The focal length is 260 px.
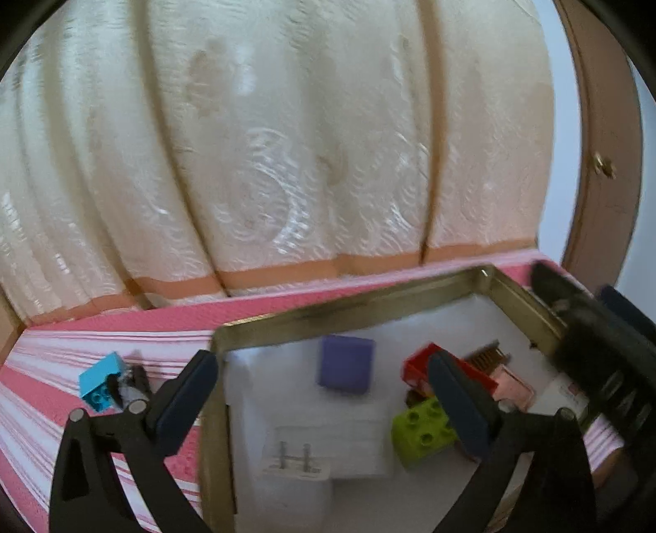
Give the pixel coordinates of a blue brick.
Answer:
(98, 379)

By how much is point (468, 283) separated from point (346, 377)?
0.568 feet

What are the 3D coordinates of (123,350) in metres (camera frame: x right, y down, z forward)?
(-0.262, 0.104, 0.233)

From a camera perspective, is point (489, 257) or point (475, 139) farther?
point (489, 257)

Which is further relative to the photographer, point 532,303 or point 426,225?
point 426,225

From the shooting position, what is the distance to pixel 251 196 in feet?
0.83

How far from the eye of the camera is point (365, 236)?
30.9 centimetres

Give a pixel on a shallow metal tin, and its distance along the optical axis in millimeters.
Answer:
(362, 297), 225 millimeters

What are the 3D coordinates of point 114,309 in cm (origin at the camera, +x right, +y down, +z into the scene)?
(-33.6, 6.3, 29.1)

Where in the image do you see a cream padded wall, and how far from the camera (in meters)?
[286,141], 0.225 meters

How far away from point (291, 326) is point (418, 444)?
0.14 metres

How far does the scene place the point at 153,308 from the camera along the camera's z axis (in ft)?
1.09

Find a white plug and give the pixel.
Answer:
(297, 473)

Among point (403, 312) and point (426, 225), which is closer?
point (403, 312)

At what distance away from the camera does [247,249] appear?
29.2cm

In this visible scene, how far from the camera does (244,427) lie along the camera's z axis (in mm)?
155

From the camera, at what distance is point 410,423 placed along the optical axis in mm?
117

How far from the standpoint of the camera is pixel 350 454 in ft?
0.40

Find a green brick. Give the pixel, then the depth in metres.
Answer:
(422, 430), 0.113 metres

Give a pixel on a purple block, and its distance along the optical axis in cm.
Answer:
[346,363], 17.7 cm

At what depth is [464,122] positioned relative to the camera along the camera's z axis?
0.712 feet

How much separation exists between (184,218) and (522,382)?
365 mm

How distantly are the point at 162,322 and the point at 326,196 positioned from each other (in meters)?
0.26
